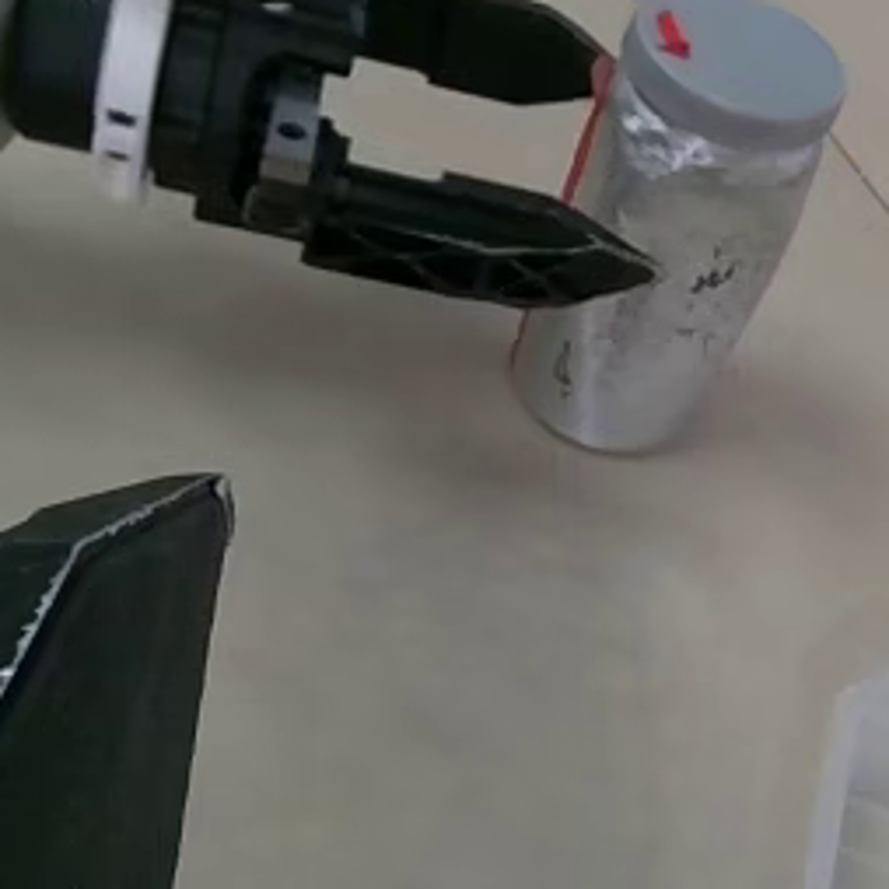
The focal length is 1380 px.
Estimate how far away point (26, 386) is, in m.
0.317
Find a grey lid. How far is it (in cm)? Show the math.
Location: (733, 71)
Edges: (627, 29), (837, 108)
Apparent size = sqrt((837 - 627)^2 + (108 - 29)^2) = 224 px
True size: about 4.9 cm
Depth = focal length * true size / apparent size = 1380 * 4.9 / 224 = 30.2 cm
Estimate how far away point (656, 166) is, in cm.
30.3
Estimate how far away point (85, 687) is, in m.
0.072
